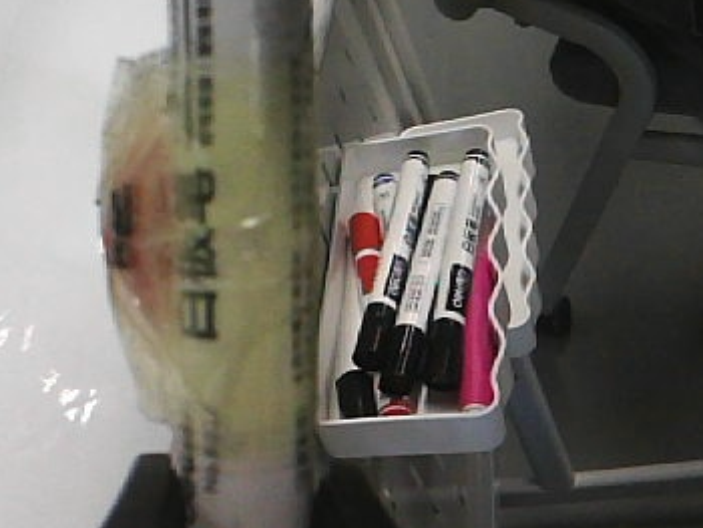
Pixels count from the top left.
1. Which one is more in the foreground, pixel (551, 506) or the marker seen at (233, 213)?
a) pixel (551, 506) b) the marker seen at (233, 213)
b
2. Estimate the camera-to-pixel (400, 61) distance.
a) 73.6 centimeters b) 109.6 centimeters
a
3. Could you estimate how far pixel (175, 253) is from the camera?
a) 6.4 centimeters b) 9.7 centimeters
b
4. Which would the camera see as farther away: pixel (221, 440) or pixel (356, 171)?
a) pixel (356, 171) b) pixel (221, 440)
a
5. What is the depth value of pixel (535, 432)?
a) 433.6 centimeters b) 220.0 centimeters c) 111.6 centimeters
c
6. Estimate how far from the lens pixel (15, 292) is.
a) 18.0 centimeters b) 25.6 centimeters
b
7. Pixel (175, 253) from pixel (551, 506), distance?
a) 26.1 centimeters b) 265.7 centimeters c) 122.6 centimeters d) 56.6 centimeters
c
